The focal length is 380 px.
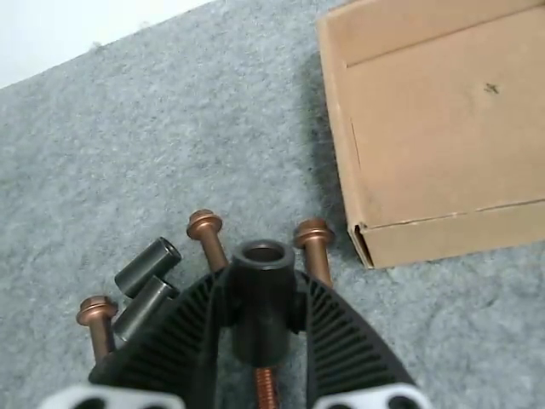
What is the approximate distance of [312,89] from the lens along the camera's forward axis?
0.265 m

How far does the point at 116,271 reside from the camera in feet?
0.772

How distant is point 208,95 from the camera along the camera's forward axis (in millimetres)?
304

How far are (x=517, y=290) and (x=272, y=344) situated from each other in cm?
10.2

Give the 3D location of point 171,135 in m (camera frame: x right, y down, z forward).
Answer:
(-0.084, -0.053, 0.292)

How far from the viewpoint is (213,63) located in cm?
32.7

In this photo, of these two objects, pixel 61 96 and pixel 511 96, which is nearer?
pixel 511 96

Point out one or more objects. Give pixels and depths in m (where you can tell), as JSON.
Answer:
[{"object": "copper bolt thread", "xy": [261, 382]}, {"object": "dark sleeve", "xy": [261, 300], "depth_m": 0.115}]

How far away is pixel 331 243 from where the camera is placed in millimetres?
193

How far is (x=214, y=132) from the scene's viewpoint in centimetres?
27.6

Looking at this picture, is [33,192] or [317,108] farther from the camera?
[33,192]

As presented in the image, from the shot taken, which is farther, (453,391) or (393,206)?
(393,206)

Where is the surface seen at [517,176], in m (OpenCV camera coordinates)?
(0.109, -0.013, 0.178)

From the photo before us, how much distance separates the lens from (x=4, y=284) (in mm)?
265

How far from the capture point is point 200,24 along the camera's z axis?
37.4 centimetres

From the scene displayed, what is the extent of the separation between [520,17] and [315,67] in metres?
0.130

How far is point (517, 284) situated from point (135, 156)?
10.13 inches

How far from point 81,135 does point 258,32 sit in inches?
7.02
